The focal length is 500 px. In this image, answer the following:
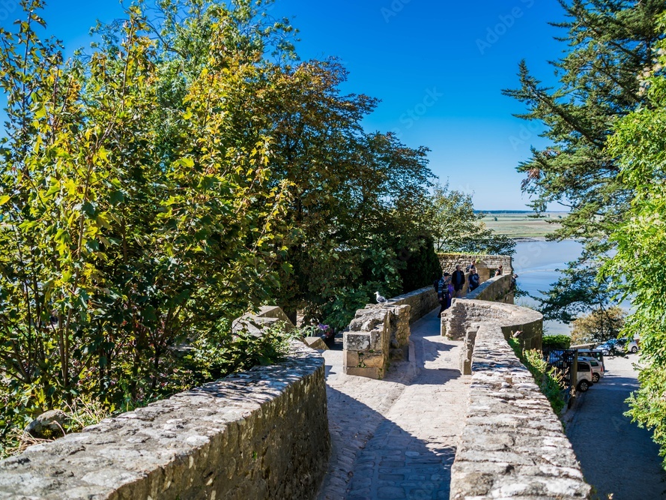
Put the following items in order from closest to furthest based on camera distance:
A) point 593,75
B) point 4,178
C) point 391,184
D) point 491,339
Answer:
point 4,178, point 491,339, point 593,75, point 391,184

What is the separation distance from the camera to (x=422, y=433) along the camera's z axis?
685 centimetres

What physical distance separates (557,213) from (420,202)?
18.1 ft

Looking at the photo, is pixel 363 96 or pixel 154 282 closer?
pixel 154 282

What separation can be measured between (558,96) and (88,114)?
53.7 ft

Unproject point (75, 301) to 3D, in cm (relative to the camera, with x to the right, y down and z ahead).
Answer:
(-186, 37, 366)

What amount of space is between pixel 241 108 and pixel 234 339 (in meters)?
8.31

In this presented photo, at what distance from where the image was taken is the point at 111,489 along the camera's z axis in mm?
2216

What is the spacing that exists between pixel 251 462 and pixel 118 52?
384 centimetres

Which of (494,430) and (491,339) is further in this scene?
(491,339)

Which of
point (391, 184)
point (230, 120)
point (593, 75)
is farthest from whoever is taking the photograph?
point (391, 184)

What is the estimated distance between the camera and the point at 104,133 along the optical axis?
4.15 meters

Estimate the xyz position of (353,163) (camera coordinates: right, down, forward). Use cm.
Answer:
(70, -287, 1652)

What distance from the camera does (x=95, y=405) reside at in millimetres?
3897

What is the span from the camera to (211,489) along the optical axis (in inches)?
115

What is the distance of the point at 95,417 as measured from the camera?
11.8ft

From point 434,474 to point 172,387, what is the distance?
3.02m

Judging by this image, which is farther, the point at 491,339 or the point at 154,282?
the point at 491,339

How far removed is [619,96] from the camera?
15994 millimetres

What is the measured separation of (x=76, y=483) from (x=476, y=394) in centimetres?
326

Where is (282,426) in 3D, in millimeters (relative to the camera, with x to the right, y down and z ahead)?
(-415, 1448, 4107)

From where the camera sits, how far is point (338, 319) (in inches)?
598

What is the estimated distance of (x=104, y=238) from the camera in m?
4.02
